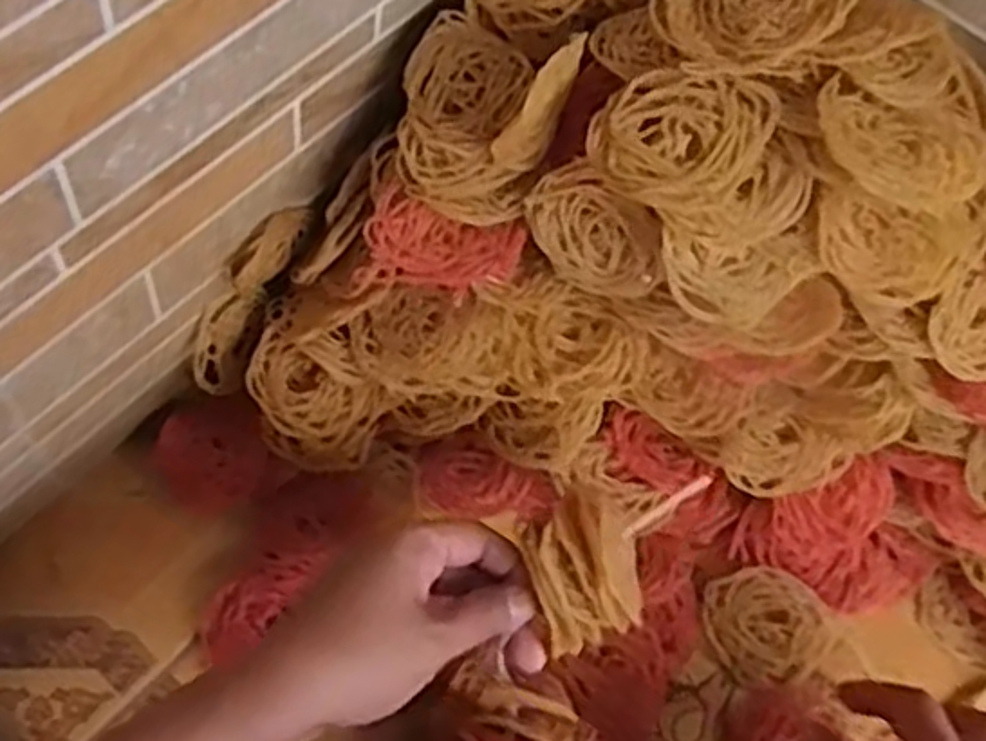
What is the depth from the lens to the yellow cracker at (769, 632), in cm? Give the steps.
Opposite edges: (702, 625), (836, 625)
Real size parallel to the image plane ≈ 6.7 cm
Size in the image = 836 − 702 = 134 px
Focal length ≈ 1100 px
Distance from the camera = focal length × real size / size in the image = 1100 × 6.7 / 134 = 55.0 cm
